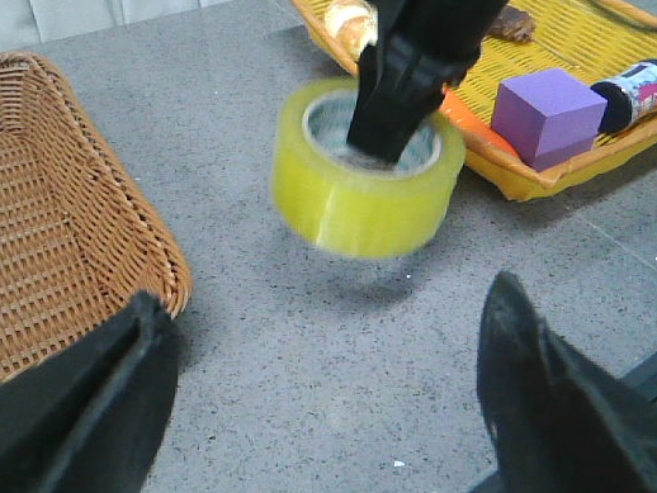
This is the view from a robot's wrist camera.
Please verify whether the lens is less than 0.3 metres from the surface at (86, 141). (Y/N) N
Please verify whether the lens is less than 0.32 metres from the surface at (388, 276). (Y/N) N
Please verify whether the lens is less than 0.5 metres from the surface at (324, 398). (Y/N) Y
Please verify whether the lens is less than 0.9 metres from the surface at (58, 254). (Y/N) Y
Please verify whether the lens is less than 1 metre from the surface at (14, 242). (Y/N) Y
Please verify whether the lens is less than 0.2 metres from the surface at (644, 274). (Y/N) N
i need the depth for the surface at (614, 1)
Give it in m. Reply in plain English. Looks like 0.611 metres.
